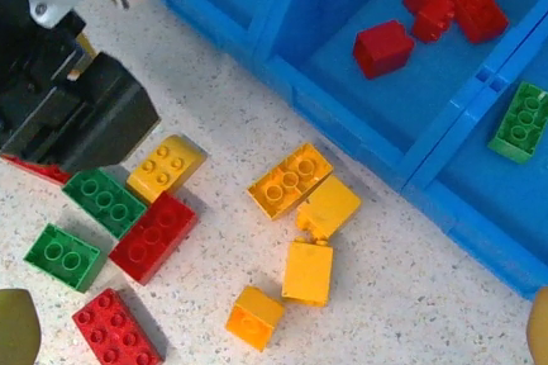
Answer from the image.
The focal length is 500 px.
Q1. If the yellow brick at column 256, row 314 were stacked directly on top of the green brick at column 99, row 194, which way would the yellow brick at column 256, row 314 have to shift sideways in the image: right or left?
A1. left

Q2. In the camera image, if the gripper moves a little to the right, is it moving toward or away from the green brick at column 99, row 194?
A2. away from

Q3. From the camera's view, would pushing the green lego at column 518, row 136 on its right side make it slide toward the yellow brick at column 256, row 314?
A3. yes

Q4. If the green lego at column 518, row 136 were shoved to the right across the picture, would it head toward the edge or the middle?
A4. the edge

